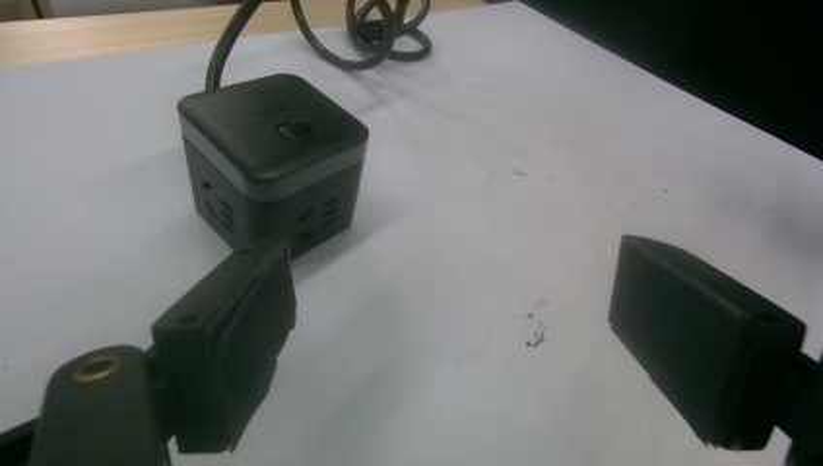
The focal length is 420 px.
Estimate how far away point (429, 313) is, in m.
0.194
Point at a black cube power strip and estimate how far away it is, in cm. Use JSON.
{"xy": [276, 140], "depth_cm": 16.0}
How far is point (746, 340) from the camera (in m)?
0.063
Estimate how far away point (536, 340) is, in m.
0.198
